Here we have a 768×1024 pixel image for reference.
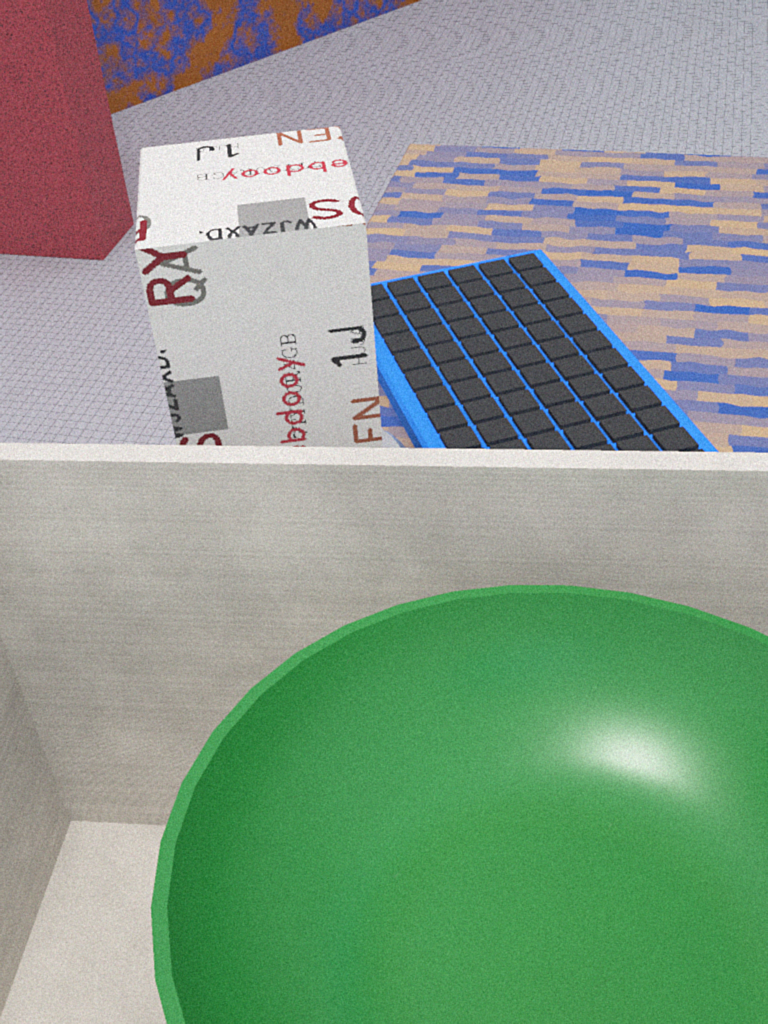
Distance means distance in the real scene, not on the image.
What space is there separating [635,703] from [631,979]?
68 mm

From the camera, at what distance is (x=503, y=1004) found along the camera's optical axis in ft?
0.806

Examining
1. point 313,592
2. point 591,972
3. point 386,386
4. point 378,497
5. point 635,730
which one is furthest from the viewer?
point 386,386

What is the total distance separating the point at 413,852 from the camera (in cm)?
27.5

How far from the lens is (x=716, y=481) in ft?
1.019

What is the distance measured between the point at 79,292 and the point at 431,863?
89.47 inches

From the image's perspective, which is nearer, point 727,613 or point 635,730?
point 635,730

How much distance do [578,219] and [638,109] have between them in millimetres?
2340

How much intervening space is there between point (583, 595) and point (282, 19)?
133.05 inches

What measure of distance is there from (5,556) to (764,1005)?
0.774 ft

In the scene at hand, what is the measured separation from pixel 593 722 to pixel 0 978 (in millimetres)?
217

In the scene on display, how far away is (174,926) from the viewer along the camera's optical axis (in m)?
0.222

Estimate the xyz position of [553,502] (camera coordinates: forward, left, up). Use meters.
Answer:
(0.321, -0.045, 0.003)

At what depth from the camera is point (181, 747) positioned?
405 millimetres

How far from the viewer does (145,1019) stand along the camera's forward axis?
38.0 centimetres

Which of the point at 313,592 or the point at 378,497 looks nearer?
the point at 378,497

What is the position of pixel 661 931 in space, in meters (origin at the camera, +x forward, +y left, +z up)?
(0.260, -0.060, -0.091)

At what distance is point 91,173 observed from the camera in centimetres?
239.8

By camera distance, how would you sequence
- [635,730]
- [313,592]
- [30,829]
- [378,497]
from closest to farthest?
[635,730] → [378,497] → [313,592] → [30,829]

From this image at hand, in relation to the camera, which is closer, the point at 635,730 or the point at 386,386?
the point at 635,730

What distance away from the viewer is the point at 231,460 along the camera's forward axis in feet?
1.063

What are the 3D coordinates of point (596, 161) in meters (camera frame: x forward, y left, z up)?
(0.853, -0.151, 0.249)

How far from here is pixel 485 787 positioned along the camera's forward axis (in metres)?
0.288
